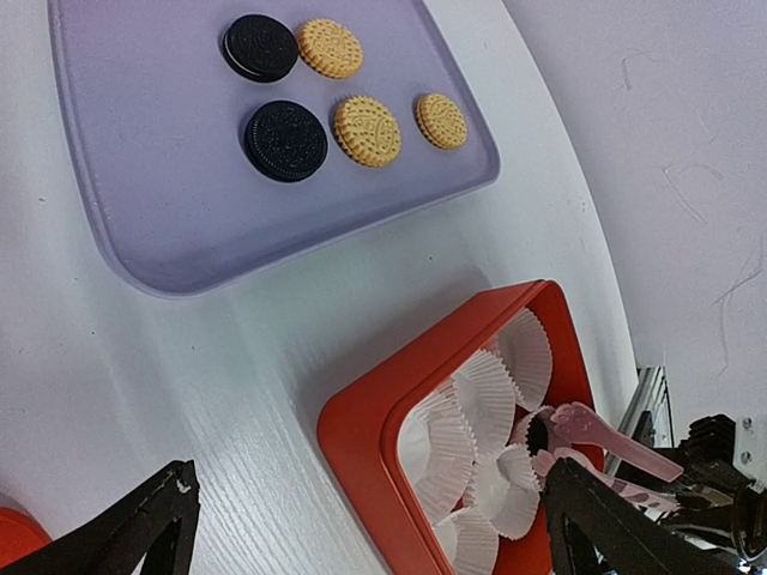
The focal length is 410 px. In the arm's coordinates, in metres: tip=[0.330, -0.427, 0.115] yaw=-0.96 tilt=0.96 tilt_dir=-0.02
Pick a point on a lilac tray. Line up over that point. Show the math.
Lilac tray: pixel (157, 180)
Going straight down, the gripper lands at: (227, 443)
Error right in the picture: about -0.048 m
Error up in the picture: about 0.116 m
Picture right, in the arm's axes = (cos(yaw), sin(yaw)) = (cos(-0.96), sin(-0.96)) = (0.574, -0.819)
Picture up, in the arm's axes = (-sin(yaw), cos(yaw)) = (0.819, 0.574)
Move = error right * picture right + error up * picture up = -0.048 * (0.574, -0.819) + 0.116 * (0.819, 0.574) = (0.067, 0.106) m
Goal = tip + move = (0.330, -0.427) + (0.067, 0.106) = (0.397, -0.321) m
Length of the move = sqrt(0.067^2 + 0.106^2) = 0.125 m
Lined up already (within 0.02 m)? 0.125 >= 0.02, so no
